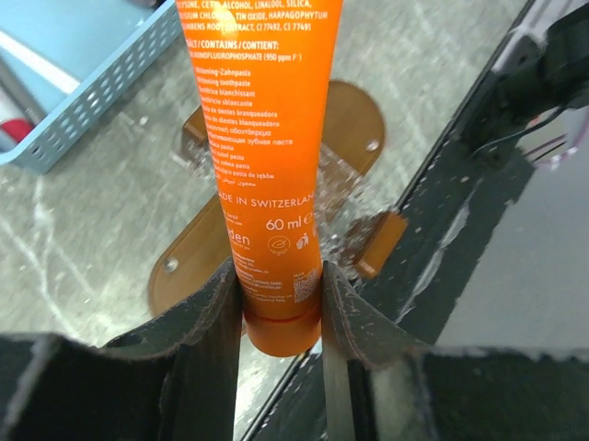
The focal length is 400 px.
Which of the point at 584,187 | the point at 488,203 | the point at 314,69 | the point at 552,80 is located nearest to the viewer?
the point at 314,69

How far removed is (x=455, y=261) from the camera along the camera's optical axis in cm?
45.4

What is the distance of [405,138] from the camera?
460 millimetres

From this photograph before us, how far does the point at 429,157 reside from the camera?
477 millimetres

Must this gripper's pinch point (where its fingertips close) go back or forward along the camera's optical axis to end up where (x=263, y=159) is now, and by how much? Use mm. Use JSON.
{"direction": "back", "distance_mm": 56}

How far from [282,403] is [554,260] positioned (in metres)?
0.39

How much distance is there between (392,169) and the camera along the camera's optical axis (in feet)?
1.48

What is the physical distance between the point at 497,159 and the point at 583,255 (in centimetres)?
18.3

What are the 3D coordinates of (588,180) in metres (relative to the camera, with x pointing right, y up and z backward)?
(0.407, 0.056, -0.536)

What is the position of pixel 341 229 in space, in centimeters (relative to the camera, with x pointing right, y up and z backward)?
(4.0, -0.7, -33.1)

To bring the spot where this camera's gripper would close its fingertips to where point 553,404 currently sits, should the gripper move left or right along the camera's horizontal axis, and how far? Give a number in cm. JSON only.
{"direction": "right", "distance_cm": 2.3}

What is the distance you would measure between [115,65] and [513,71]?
455 mm

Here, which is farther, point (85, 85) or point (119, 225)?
point (119, 225)

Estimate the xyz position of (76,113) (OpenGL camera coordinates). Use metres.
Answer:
(-0.170, 0.084, -0.313)

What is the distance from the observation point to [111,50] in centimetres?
37.4

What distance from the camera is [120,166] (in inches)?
14.46

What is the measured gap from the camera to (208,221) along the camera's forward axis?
35.7cm

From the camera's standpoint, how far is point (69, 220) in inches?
13.75

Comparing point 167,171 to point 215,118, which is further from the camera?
point 167,171

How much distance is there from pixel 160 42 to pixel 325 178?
200mm

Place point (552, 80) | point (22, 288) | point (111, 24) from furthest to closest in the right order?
point (552, 80)
point (111, 24)
point (22, 288)

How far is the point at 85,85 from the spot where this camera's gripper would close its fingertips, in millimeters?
234

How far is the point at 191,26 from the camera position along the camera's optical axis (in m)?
0.09

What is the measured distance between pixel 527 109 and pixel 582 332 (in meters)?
0.29

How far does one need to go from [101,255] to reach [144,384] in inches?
13.45

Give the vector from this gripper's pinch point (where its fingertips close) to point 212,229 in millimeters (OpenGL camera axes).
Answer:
(-71, 11, -208)

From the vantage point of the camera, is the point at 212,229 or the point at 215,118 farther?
the point at 212,229
